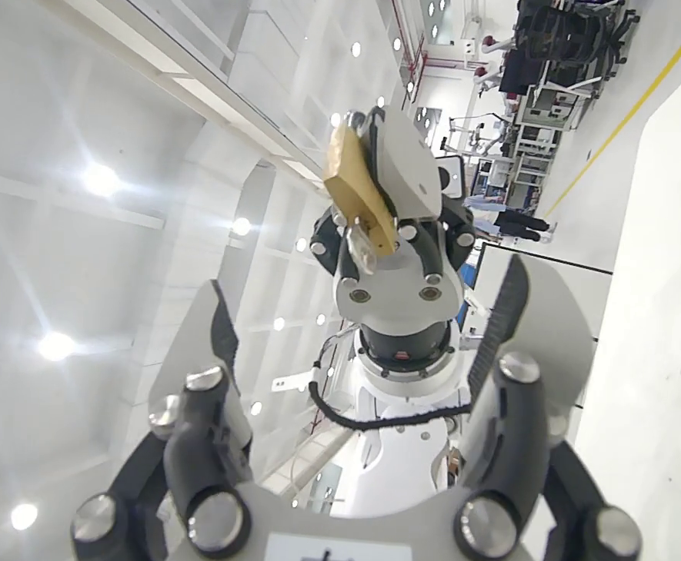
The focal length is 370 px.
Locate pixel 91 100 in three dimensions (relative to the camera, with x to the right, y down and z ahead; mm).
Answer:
(-2237, -1642, 3179)

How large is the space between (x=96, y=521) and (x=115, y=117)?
426.7 centimetres

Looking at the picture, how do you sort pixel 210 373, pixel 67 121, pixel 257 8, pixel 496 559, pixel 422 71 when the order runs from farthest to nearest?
pixel 422 71, pixel 257 8, pixel 67 121, pixel 210 373, pixel 496 559

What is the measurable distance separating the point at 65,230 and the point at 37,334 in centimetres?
100.6

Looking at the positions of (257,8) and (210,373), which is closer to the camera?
(210,373)

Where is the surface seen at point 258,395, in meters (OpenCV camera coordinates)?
(-1.294, 1.886, 6.100)

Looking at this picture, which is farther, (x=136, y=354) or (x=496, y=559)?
(x=136, y=354)

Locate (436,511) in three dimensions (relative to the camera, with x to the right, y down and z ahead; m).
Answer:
(0.020, 0.046, 0.072)

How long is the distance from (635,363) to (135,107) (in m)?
4.351

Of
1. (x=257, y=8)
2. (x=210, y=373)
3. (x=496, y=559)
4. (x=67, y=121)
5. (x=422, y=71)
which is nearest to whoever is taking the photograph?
(x=496, y=559)

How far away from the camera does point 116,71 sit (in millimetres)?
3258

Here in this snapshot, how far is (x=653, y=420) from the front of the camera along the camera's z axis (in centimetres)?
34.2

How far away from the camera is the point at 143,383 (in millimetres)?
4329

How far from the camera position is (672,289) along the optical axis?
1.201ft

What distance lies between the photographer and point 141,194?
3.835 meters

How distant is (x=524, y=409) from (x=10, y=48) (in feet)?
12.963

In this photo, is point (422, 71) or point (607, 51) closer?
point (607, 51)

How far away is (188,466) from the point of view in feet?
0.270

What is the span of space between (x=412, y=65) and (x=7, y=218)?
23.190ft

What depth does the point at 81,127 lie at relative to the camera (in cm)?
315.9

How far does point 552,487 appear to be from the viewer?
91 millimetres

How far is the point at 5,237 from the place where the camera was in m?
2.912

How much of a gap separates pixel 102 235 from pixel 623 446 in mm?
4268
